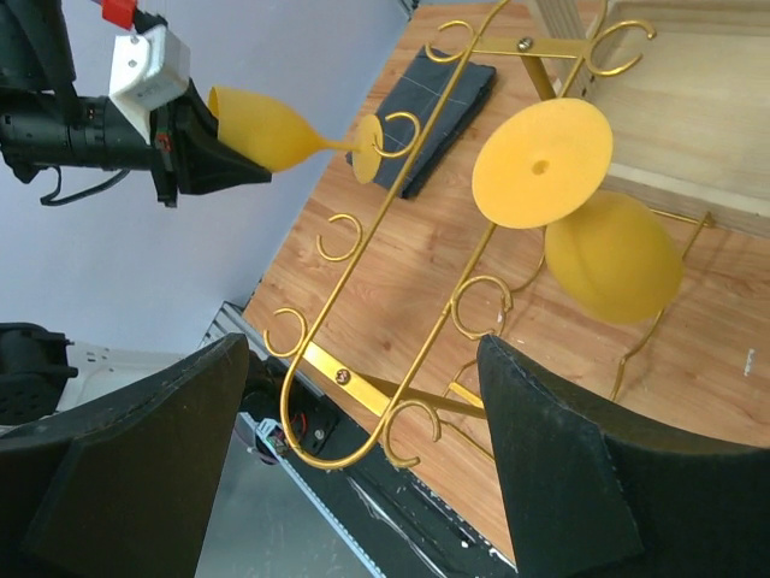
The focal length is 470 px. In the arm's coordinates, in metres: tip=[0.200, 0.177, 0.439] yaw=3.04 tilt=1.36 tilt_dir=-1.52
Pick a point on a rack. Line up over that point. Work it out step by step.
Rack: at (386, 397)
Going straight down, the gripper lands at: (614, 457)
Error right in the image ≈ -0.058 m
Error up in the image ≈ 0.009 m
Image right, in the arm's axes = (cos(yaw), sin(yaw)) = (cos(3.04), sin(3.04)) = (-0.995, 0.101)
Image up, in the arm's axes = (-sin(yaw), cos(yaw)) = (-0.101, -0.995)
Move = error right × image right + error up × image up = -0.058 × (-0.995, 0.101) + 0.009 × (-0.101, -0.995) = (0.057, -0.015) m
New position = tip + move = (0.200, 0.177) + (0.057, -0.015) = (0.257, 0.162) m
Length of the move = √(0.057² + (-0.015)²) = 0.059 m
Lined up before moving (within 0.02 m)? 0.059 ≥ 0.02, so no
